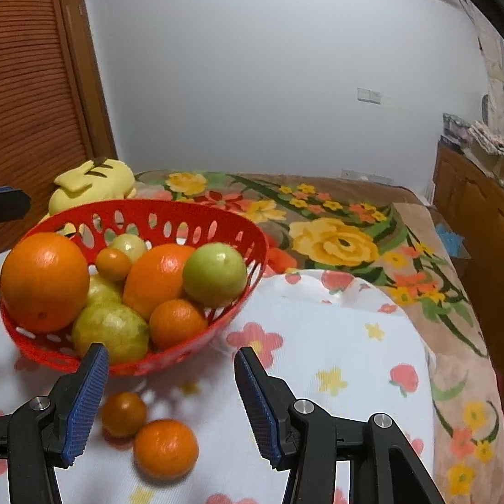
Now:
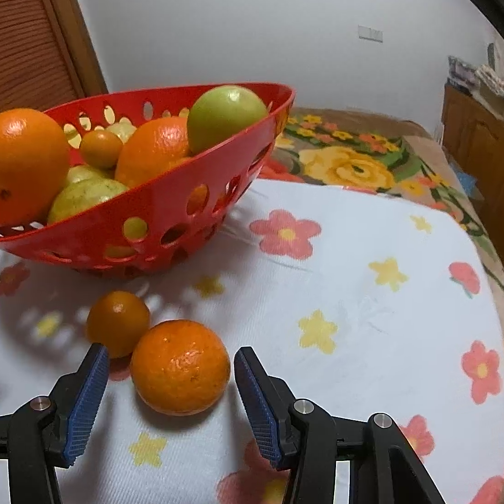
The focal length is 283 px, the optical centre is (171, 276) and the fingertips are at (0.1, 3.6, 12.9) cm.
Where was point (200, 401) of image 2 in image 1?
[178, 469]
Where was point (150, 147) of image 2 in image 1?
[153, 276]
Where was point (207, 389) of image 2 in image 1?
[183, 462]
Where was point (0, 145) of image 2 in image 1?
[38, 277]
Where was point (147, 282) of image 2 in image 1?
[145, 378]
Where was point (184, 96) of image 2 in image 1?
[184, 211]
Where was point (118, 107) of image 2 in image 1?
[127, 214]
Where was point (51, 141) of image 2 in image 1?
[77, 275]
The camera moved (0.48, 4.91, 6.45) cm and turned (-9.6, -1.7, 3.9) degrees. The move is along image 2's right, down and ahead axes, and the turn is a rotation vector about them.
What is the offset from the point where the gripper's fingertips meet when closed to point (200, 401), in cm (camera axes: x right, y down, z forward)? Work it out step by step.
Match in image 1: (178, 469)
Lens distortion: too large to triangulate
Depth ~ 11.0 cm
Right of the camera ~ 1.2 cm
Down from the camera ~ 5.2 cm
Offset = (right, down, depth) - fingertips = (1.2, 5.2, 11.0) - (0.1, 3.6, 12.9) = (1.1, 1.6, -1.9) cm
Between the fingers? maybe
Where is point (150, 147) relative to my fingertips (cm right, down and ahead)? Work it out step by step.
Match in image 1: (153, 276)
Lens distortion: too large to triangulate
Depth ~ 17.7 cm
Right of the camera ~ -1.4 cm
Down from the camera ~ -8.7 cm
Offset = (right, down, depth) - fingertips = (-1.4, -8.7, 17.7) - (0.1, 3.6, 12.9) = (-1.5, -12.3, 4.8) cm
Between the fingers? no
